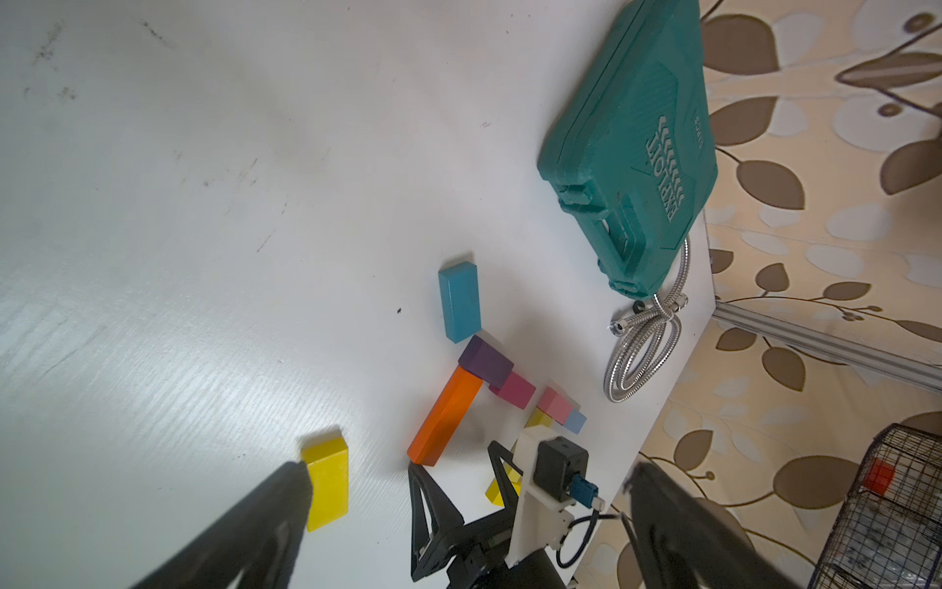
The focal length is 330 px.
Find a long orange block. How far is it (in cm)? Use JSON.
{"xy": [453, 403], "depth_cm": 30.1}
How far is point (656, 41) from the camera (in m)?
0.261
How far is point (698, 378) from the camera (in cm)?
81.5
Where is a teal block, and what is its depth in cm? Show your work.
Pixel: (459, 277)
Edges: (456, 264), (465, 338)
Size in pixels = √((465 - 456)² + (338 - 264)²) = 75 px
Actual size ≈ 6.2 cm
Distance from the camera = focal length × actual size / size in pixels = 330 × 6.2 / 75 = 27.3 cm
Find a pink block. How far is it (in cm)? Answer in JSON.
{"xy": [518, 389], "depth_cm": 35.3}
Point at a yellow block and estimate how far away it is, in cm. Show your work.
Pixel: (325, 459)
Edges: (324, 442), (330, 522)
Size in pixels = √((330 - 324)² + (522 - 442)²) = 80 px
Actual size ≈ 6.3 cm
Distance from the camera = focal length × actual size / size in pixels = 330 × 6.3 / 80 = 26.0 cm
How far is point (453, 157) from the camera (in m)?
0.241
